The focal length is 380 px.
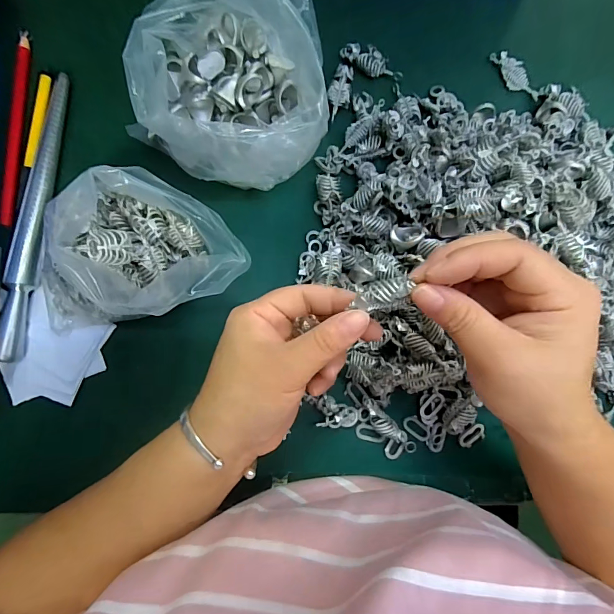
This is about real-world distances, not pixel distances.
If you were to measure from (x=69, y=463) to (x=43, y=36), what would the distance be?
369 millimetres

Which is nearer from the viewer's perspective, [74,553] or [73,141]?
[74,553]

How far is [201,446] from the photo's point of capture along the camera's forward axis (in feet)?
0.669

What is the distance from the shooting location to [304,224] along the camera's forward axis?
1.096 feet

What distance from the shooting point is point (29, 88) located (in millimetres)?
328

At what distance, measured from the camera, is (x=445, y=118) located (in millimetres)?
347

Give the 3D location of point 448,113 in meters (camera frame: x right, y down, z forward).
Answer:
(0.124, -0.169, 0.349)

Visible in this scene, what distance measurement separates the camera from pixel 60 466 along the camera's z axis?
0.319m

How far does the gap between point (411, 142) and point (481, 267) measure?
0.175 meters

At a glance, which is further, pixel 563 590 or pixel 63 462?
pixel 63 462

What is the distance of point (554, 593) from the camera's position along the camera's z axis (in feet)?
0.575

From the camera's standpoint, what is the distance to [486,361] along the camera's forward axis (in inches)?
7.51

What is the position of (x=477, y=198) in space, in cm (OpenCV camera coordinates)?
(12.0, -7.6, 27.9)

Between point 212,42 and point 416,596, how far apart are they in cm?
38.9

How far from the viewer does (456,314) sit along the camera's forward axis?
0.643 ft

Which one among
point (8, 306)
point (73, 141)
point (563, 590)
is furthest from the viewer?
point (73, 141)

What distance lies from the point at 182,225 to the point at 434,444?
261mm

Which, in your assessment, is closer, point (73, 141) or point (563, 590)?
point (563, 590)

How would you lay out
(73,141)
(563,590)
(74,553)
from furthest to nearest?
1. (73,141)
2. (74,553)
3. (563,590)

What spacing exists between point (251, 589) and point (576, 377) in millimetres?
188

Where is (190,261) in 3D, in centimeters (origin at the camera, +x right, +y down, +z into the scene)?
(-8.3, -3.2, 27.4)

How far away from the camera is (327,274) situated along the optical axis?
11.98 inches

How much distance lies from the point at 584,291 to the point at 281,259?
0.214m
